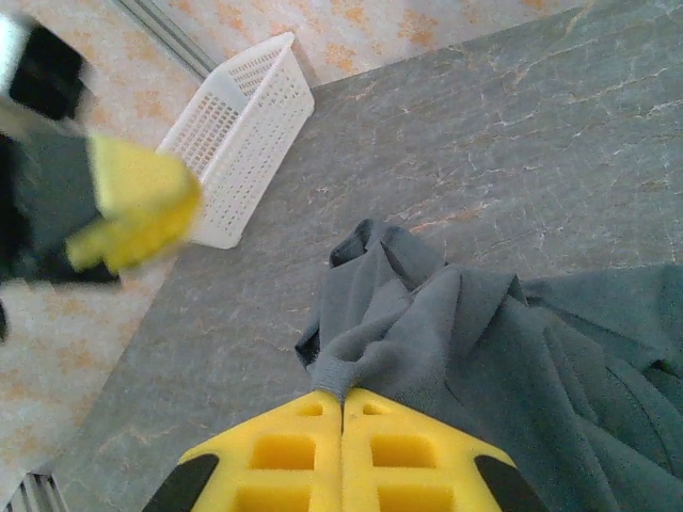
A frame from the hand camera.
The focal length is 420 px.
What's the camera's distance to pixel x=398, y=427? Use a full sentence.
The range from the camera to pixel x=398, y=427 is 7.3 cm.
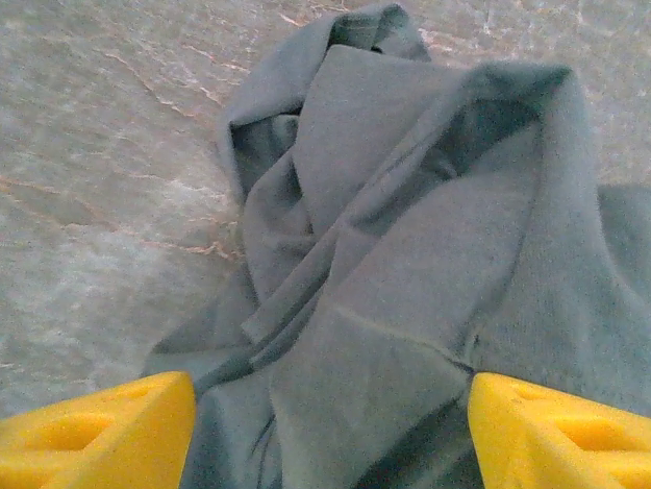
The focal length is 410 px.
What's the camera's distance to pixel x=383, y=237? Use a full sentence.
The range from the camera to pixel x=383, y=237 is 12.5 cm.
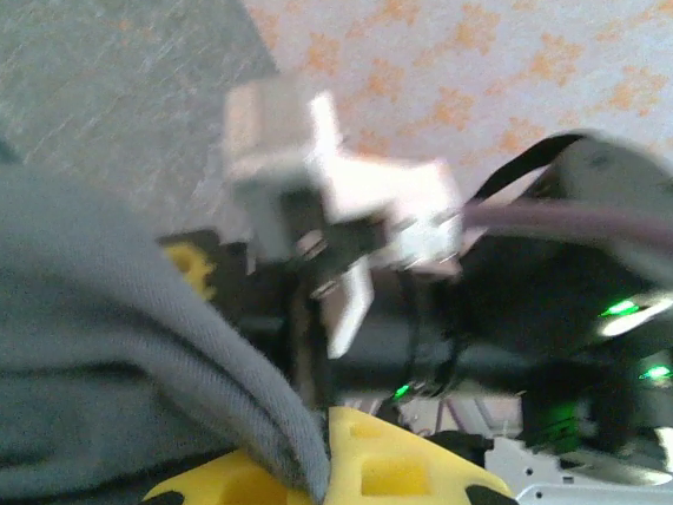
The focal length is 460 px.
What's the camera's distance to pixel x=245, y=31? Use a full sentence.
The range from the camera to pixel x=245, y=31 is 56.0 cm.
